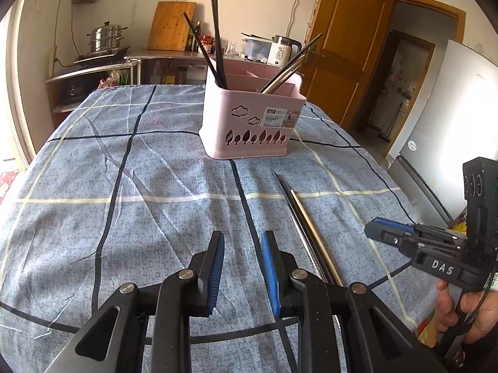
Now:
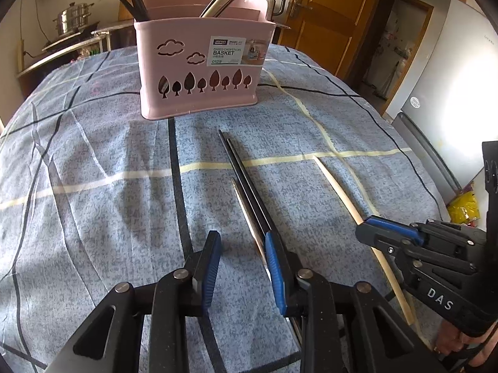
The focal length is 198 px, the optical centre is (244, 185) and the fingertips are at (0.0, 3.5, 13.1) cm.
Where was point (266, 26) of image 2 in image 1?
[301, 101]
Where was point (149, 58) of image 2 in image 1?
[225, 116]
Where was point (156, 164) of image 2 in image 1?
[228, 191]
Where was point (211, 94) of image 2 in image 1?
[258, 146]
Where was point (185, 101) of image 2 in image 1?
[240, 149]
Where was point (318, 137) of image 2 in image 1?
[328, 181]
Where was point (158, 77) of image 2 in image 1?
[228, 130]
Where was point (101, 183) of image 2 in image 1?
[189, 199]
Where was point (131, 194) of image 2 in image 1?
[216, 208]
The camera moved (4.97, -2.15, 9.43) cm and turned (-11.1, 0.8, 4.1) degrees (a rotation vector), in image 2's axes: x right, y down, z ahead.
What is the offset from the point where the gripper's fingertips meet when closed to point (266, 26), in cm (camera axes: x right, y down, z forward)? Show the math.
Match in image 1: (301, 101)
Lens distortion: too large to triangulate
Estimated depth ≈ 15.7 cm
Right of the camera ≈ 2.3 cm
Down from the camera ≈ -16.8 cm
Offset = (right, down, depth) − fingertips = (2.3, -16.8, 15.7) − (0.0, 3.5, 13.1) = (2.3, -20.3, 2.6) cm
Would the fingertips close on that exact spot? no
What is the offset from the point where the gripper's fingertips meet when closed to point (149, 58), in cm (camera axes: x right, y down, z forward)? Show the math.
Match in image 1: (225, 116)
Lens distortion: too large to triangulate
Estimated depth ≈ 14.0 cm
Right of the camera ≈ -8.9 cm
Down from the camera ≈ -11.9 cm
Offset = (right, down, depth) − fingertips = (-8.9, -11.9, 14.0) − (0.0, 3.5, 13.1) = (-8.9, -15.4, 0.9) cm
Would the fingertips close on that exact spot? no
